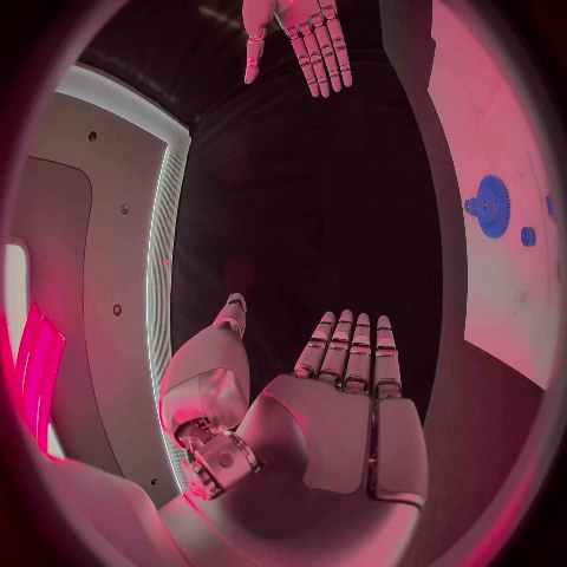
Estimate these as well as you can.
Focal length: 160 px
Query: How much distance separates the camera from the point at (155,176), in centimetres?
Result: From the lens, the point at (155,176) is about 96.3cm away.
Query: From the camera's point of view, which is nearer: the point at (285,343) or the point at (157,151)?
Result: Out of the point at (285,343) and the point at (157,151), closest to the camera is the point at (285,343).
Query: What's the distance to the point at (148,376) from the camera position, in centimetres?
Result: Along the camera's viewing axis, the point at (148,376) is 103.1cm out.
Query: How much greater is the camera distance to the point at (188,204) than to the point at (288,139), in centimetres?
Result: Measured from the camera, the point at (188,204) sits behind the point at (288,139) by 37.0cm.
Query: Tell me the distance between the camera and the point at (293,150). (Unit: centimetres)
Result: The distance between the lens and the point at (293,150) is 67.3cm.
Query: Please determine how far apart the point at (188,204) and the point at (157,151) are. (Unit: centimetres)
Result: The distance from the point at (188,204) to the point at (157,151) is 55.0cm.
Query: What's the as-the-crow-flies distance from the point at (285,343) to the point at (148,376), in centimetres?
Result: Measured point to point, the point at (285,343) and the point at (148,376) are 135.3cm apart.
